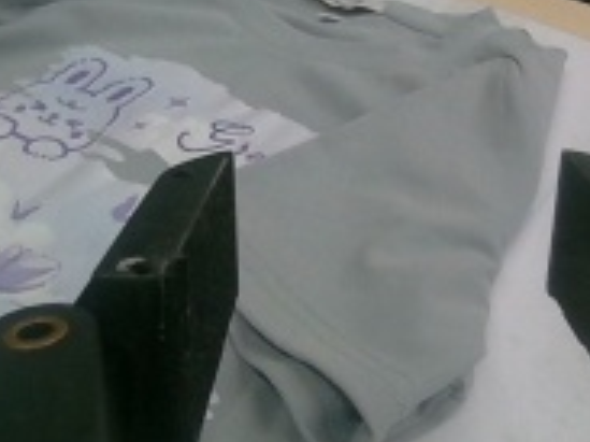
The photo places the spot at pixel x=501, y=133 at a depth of 11.3 inches.
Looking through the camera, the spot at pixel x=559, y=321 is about 9.2 inches away.
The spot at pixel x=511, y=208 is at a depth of 10.6 inches.
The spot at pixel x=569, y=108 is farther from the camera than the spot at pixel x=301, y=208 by 2.4 inches.
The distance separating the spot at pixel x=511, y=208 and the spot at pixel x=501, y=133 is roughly 1.4 inches.
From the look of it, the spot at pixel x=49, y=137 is 12.1 inches from the camera.
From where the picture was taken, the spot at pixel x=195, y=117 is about 12.6 inches away.
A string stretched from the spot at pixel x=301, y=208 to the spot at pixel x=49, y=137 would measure 4.7 inches.
